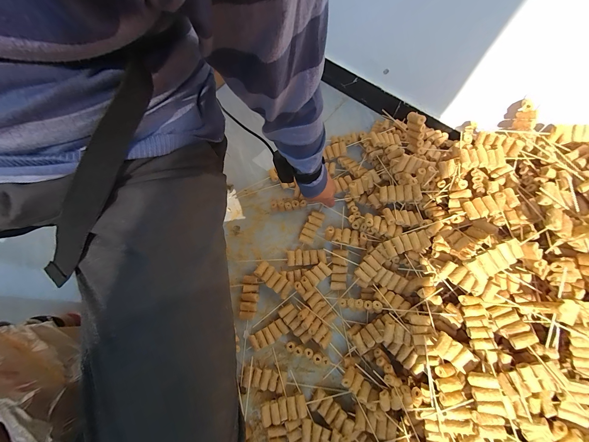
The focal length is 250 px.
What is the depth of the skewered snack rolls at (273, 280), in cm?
60.0
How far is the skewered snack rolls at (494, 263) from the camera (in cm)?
41.8
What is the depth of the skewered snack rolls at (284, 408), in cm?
50.4
